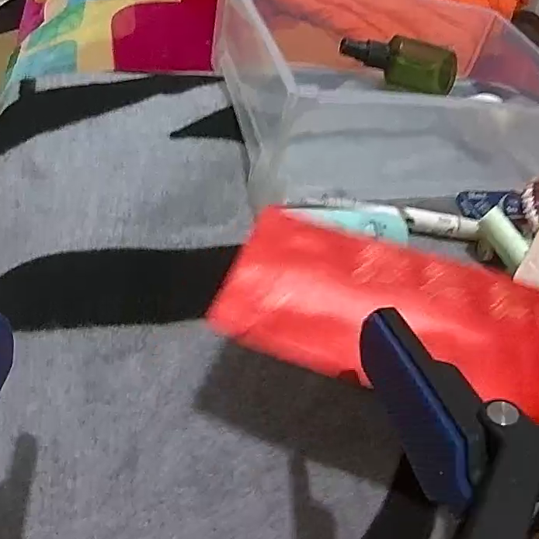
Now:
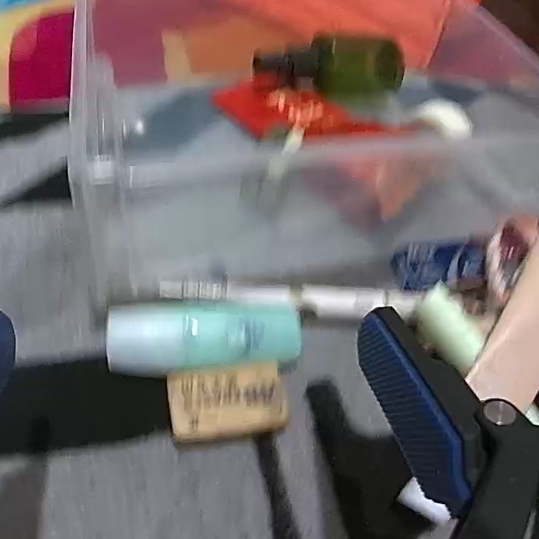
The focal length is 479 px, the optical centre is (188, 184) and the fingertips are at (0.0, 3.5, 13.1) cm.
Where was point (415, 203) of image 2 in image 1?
[470, 165]
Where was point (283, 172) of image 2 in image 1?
[385, 129]
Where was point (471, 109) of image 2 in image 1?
[508, 103]
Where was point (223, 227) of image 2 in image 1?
[347, 163]
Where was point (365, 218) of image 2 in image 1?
[437, 170]
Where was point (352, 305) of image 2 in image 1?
[437, 220]
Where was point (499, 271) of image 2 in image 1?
[533, 209]
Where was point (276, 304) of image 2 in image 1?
[389, 212]
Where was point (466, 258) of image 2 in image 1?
[508, 202]
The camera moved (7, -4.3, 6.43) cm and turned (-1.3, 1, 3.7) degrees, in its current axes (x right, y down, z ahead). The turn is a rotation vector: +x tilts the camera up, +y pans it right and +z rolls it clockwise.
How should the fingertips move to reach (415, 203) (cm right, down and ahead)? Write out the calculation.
Same point in image 1: (470, 165)
Lens distortion: too large to triangulate
Estimated depth ~ 18.3 cm
Right of the camera ~ 9.4 cm
Down from the camera ~ 0.8 cm
Offset = (right, down, depth) - fingertips = (9.4, 0.8, 18.3) - (0.0, 3.5, 13.1) = (9.4, -2.7, 5.2) cm
Between the fingers? no
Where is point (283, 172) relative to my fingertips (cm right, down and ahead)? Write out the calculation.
Same point in image 1: (385, 129)
Lens distortion: too large to triangulate
Estimated depth ~ 15.2 cm
Right of the camera = (x - centre x) * depth / focal length = (283 - 188) * 15.2 / 479 = 3.0 cm
Down from the camera = (y - centre y) * depth / focal length = (172 - 184) * 15.2 / 479 = -0.4 cm
Offset = (right, down, depth) - fingertips = (3.0, -0.4, 15.2) - (0.0, 3.5, 13.1) = (3.0, -3.9, 2.1) cm
Between the fingers? no
